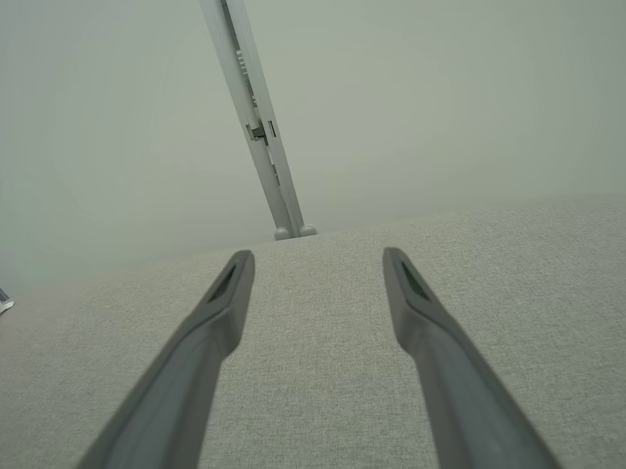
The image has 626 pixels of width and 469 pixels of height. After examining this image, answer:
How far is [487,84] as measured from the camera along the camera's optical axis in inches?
24.15

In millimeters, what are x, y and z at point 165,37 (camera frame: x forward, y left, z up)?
(625, 295, 395)

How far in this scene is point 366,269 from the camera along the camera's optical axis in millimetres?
367

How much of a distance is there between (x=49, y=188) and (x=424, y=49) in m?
0.944

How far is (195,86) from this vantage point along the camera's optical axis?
2.185ft

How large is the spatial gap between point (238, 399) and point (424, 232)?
28.8cm

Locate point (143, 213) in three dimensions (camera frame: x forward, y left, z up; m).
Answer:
(0.826, 0.441, 0.053)

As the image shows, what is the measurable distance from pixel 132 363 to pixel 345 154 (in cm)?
55.3

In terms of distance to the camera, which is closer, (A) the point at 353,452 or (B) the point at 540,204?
(A) the point at 353,452

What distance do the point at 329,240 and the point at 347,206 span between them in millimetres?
316

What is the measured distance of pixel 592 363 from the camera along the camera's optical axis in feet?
0.711

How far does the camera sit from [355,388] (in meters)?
0.242

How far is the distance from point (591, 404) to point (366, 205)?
589 mm

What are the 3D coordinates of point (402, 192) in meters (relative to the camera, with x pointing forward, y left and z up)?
(0.733, -0.204, 0.095)

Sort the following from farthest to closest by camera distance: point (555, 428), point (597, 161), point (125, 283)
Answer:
point (597, 161) > point (125, 283) > point (555, 428)

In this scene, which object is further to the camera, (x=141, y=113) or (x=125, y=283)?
(x=141, y=113)

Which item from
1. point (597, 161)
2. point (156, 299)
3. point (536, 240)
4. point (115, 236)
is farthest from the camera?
point (115, 236)

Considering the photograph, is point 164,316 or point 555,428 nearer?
point 555,428

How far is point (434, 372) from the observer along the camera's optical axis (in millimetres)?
72

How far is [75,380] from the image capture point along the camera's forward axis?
0.314m

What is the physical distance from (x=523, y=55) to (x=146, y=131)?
786 millimetres

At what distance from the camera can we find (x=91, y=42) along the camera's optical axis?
637 millimetres

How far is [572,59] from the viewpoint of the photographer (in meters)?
0.582
